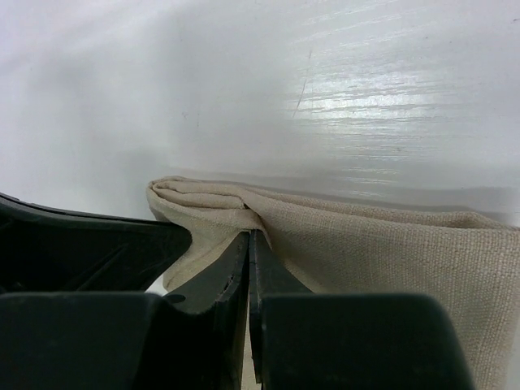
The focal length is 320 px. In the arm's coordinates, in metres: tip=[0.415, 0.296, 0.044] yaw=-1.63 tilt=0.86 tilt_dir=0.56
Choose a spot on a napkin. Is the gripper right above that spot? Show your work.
Napkin: pixel (383, 244)
Spot straight below the gripper: (267, 230)
Offset right in the picture ≈ 0.060 m
Offset up in the picture ≈ 0.009 m, ignoring height (the point only appears below the landing spot because of the viewpoint)
Picture right, in the arm's axes = (cos(yaw), sin(yaw)) = (cos(-1.63), sin(-1.63)) = (-0.059, -0.998)
Picture up, in the arm's axes = (-sin(yaw), cos(yaw)) = (0.998, -0.059)
Move = offset right × picture right + offset up × picture up = 0.060 × (-0.059, -0.998) + 0.009 × (0.998, -0.059) = (0.005, -0.060) m
Target = tip + move = (0.415, 0.296) + (0.005, -0.060) = (0.420, 0.236) m
Distance to move = √(0.005² + (-0.060)²) = 0.060 m
Lined up (within 0.02 m)? 0.060 ≥ 0.02, so no
